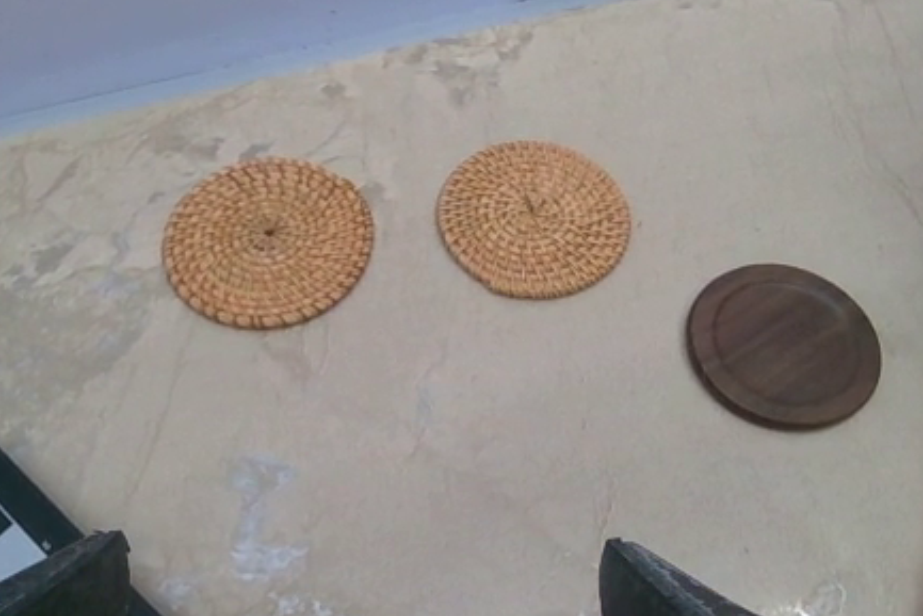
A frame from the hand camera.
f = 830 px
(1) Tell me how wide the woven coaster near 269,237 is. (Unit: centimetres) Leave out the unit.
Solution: 10.7
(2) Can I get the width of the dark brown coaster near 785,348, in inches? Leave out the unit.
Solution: 3.5
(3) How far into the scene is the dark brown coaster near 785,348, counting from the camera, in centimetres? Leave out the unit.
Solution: 38.8
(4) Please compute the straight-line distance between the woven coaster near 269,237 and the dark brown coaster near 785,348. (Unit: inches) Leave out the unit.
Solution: 10.1
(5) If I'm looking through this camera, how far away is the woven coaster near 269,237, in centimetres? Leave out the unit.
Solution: 42.5
